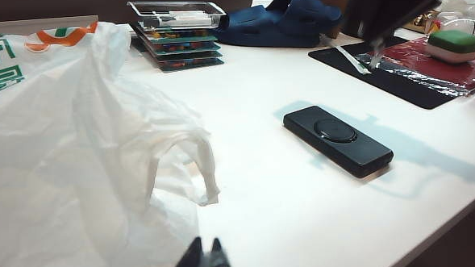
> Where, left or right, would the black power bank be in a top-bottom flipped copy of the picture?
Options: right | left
right
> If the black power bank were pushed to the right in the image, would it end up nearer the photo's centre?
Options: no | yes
no
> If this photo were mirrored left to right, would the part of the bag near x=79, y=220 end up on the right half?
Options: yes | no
yes
